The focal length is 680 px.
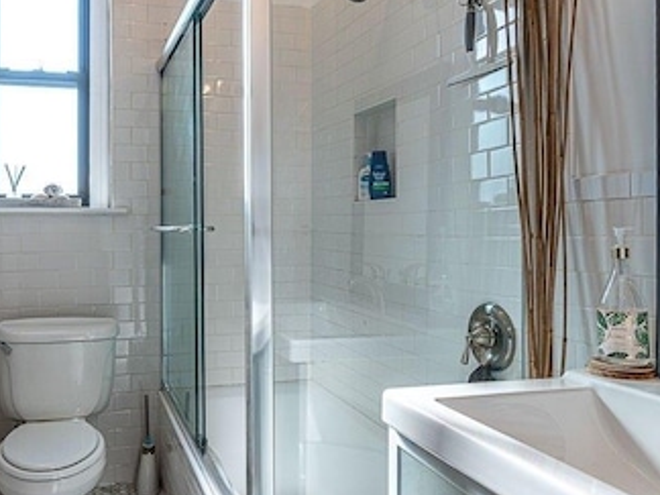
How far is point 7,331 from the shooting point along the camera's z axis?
2.56m

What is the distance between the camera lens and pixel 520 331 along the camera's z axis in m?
1.68

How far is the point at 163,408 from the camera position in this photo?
9.44 feet

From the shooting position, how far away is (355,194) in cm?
205

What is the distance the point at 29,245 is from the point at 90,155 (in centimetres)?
48

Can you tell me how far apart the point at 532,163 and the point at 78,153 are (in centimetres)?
216

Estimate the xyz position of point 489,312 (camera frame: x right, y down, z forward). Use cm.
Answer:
(40, 16, 176)

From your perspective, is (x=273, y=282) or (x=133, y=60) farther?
(x=133, y=60)

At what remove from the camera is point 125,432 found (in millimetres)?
3002

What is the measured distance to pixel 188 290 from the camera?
2575 millimetres

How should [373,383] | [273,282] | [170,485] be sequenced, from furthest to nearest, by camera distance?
[170,485], [373,383], [273,282]

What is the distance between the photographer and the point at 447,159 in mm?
1929

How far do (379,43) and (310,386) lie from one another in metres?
1.07

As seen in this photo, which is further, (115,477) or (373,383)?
(115,477)

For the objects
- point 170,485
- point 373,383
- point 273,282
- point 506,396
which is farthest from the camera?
point 170,485

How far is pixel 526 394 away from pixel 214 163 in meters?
1.26

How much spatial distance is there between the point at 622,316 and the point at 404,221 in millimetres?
880

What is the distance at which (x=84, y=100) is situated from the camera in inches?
119

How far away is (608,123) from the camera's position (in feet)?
4.61

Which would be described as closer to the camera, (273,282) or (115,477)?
(273,282)

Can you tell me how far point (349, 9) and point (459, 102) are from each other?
49cm

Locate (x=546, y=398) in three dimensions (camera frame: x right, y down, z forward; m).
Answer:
(0.36, 0.25, 1.18)

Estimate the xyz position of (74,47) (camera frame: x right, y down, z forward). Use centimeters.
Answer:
(-117, -91, 302)
